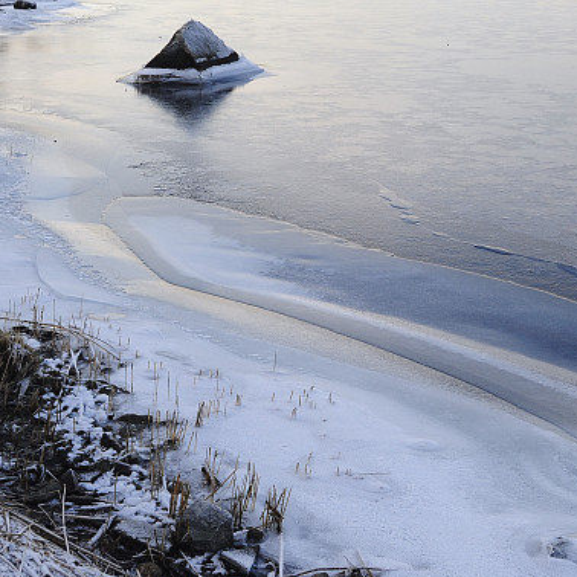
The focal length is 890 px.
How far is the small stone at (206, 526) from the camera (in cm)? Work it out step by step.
Edge pixels: (174, 526), (234, 526)
True span ≈ 22.6 cm
Span in pixels = 234 − 174 = 60 px
Depth = focal length × true span / span in pixels = 890 × 22.6 / 60 = 335.2 cm
